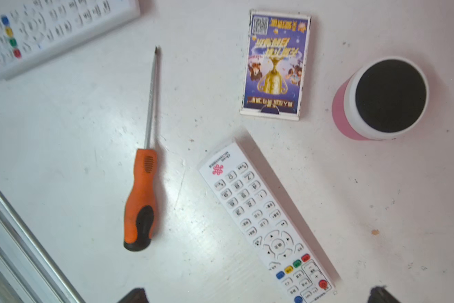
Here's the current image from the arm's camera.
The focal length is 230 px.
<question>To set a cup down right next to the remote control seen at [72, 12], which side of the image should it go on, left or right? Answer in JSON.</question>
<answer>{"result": "left"}</answer>
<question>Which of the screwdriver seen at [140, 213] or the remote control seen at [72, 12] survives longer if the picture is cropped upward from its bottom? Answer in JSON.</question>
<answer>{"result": "the remote control"}</answer>
